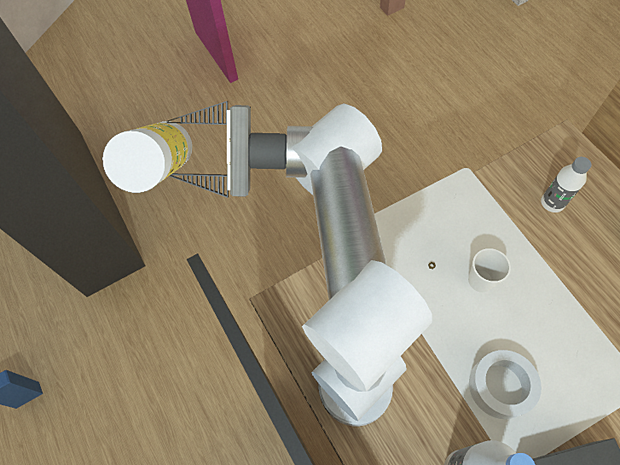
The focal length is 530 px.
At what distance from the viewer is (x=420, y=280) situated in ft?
3.516

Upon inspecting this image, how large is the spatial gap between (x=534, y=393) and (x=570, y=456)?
10.8 centimetres

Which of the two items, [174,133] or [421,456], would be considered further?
[421,456]

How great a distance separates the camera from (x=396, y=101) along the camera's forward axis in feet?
7.842

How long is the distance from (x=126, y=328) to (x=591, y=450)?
5.228 ft

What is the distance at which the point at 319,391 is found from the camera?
37.60 inches

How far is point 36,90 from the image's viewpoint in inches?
67.11

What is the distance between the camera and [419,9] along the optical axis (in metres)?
2.631

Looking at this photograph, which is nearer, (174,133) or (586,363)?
(174,133)

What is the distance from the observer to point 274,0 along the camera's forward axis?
8.852 ft

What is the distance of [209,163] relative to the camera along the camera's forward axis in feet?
7.495

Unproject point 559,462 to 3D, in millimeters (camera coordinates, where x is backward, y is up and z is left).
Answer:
(-852, -361, -394)

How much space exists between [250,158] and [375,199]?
1.444 m

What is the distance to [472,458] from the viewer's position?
2.467 feet

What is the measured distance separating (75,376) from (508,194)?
1.597 m

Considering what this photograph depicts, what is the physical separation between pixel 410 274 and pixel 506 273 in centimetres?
18.1

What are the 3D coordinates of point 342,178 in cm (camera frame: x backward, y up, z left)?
(-71.6, 7.2, -4.4)

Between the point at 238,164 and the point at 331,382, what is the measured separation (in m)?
0.350

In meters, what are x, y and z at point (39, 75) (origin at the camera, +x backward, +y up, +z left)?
(-2.001, 0.597, 1.029)

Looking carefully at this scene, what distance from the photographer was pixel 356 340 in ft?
1.830
